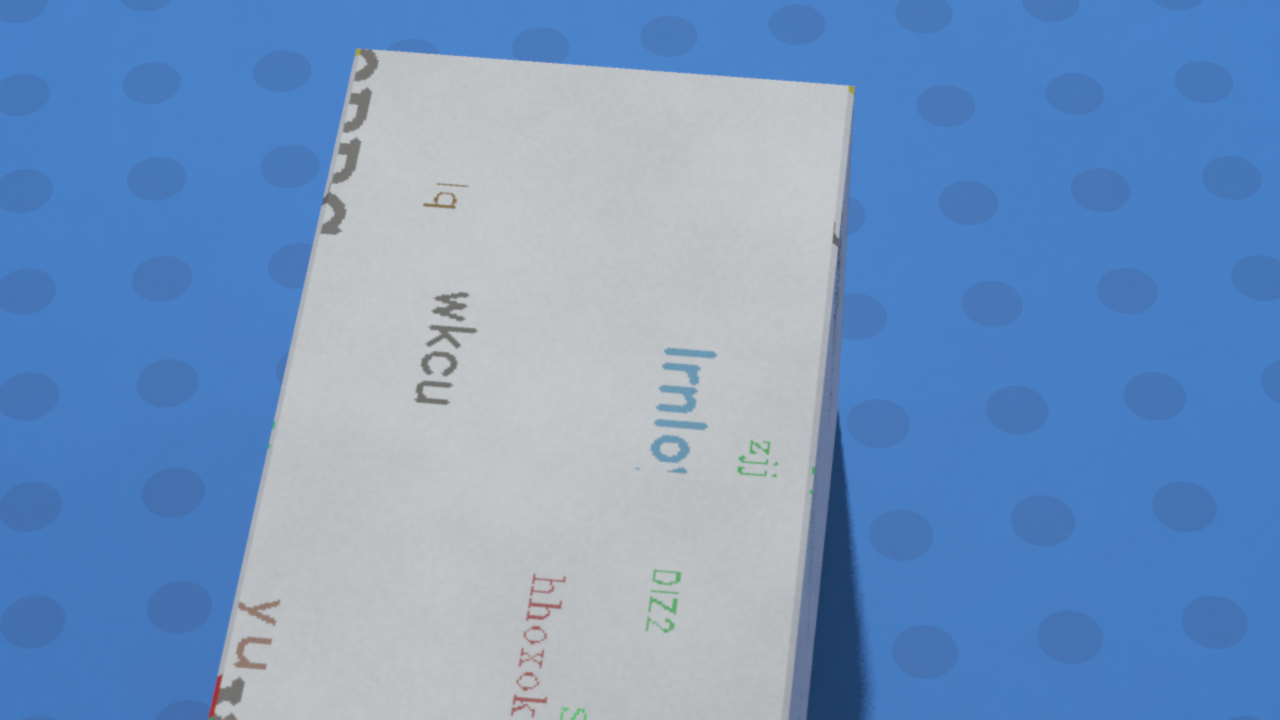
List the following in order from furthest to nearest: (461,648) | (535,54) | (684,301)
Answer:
(535,54), (684,301), (461,648)

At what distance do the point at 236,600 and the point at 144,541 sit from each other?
0.315 feet

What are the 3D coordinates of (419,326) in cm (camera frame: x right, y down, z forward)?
(-2.8, -0.4, 49.4)

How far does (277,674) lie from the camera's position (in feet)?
1.507

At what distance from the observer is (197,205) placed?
0.602m

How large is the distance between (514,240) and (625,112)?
0.027 meters

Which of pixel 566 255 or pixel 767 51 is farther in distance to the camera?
pixel 767 51

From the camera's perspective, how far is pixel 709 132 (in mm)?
516

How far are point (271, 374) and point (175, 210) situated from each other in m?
0.038

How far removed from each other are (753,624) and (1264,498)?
12.8 centimetres

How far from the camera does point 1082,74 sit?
0.619 meters

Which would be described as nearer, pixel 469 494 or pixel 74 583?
pixel 469 494

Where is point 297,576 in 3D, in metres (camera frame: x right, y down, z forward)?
(-0.042, 0.026, 0.469)

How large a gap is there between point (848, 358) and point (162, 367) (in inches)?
4.09

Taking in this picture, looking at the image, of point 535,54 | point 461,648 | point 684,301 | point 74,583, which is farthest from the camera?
point 535,54

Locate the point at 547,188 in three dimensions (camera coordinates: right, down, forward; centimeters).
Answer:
(-1.2, -2.3, 50.9)

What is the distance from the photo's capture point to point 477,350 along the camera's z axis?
0.491 m

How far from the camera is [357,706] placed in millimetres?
456

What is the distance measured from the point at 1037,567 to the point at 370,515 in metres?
0.123

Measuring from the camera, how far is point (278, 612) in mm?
465

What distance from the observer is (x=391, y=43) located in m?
0.625

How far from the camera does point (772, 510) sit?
1.557 ft
